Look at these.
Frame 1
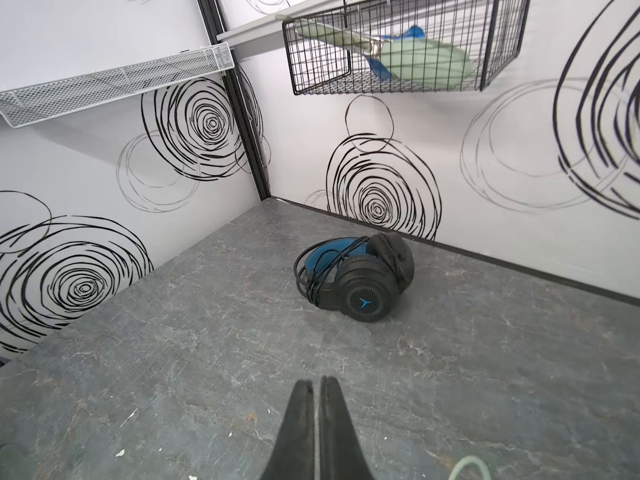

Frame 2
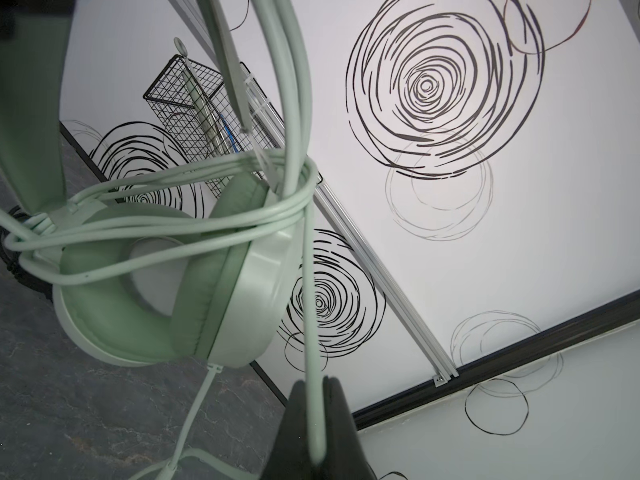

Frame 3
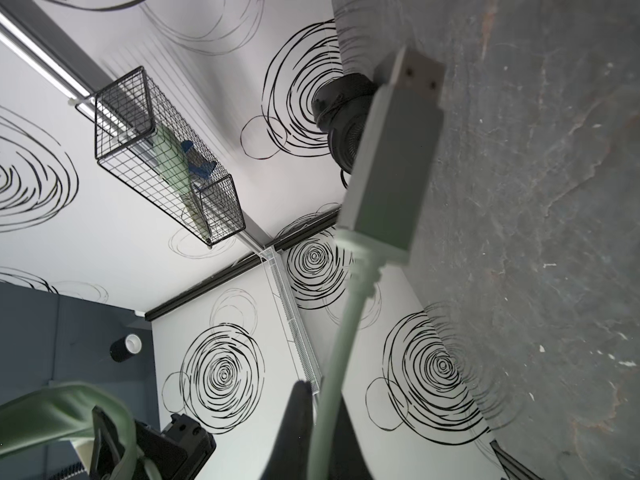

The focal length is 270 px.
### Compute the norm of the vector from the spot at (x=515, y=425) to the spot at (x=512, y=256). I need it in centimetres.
As the crow flies, the spot at (x=515, y=425) to the spot at (x=512, y=256) is 36.9 cm.

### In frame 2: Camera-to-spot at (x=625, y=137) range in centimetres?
The spot at (x=625, y=137) is at a depth of 45.7 cm.

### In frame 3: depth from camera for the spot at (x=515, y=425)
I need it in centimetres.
The camera's distance to the spot at (x=515, y=425) comes out to 46.0 cm.

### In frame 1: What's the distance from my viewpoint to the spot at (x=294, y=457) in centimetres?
The scene depth at the spot at (x=294, y=457) is 6.1 cm.

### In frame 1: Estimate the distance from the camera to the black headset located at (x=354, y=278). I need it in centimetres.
The black headset located at (x=354, y=278) appears at a camera distance of 39.5 cm.

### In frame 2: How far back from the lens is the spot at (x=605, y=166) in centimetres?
The distance from the camera to the spot at (x=605, y=166) is 47.3 cm.

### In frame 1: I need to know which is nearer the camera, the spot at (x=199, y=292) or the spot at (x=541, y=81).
The nearer to the camera, of the spot at (x=199, y=292) and the spot at (x=541, y=81), is the spot at (x=541, y=81).

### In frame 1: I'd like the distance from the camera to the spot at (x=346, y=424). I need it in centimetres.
The distance between the lens and the spot at (x=346, y=424) is 7.2 cm.

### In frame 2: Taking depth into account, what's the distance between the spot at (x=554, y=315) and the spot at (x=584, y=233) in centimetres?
Taking depth into account, the spot at (x=554, y=315) and the spot at (x=584, y=233) are 16.7 cm apart.

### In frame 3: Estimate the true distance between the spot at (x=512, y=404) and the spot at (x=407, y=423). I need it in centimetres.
The spot at (x=512, y=404) and the spot at (x=407, y=423) are 38.2 cm apart.

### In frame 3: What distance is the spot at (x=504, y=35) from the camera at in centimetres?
Along the camera's viewing axis, the spot at (x=504, y=35) is 17.0 cm out.

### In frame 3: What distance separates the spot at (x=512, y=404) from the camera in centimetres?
As far as I can tell, the spot at (x=512, y=404) is 43.4 cm from the camera.

